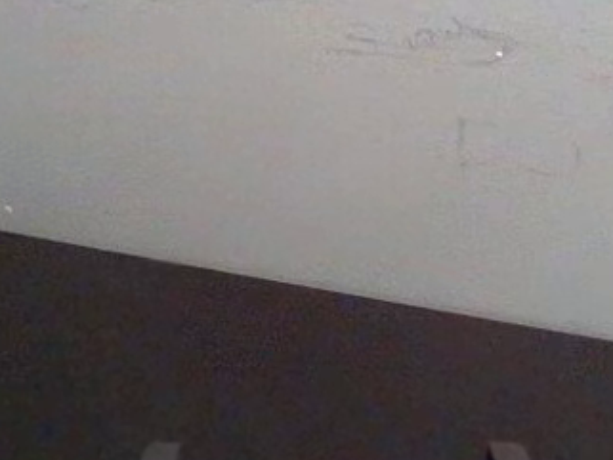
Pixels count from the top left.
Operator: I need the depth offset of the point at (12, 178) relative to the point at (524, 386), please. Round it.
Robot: 6 cm
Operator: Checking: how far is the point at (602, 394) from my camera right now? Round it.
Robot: 38 cm
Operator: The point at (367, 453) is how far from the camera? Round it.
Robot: 33 cm
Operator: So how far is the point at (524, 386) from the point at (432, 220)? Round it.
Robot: 10 cm
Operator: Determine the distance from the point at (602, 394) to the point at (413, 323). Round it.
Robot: 10 cm
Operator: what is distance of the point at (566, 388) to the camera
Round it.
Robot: 38 cm
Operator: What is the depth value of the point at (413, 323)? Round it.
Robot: 41 cm
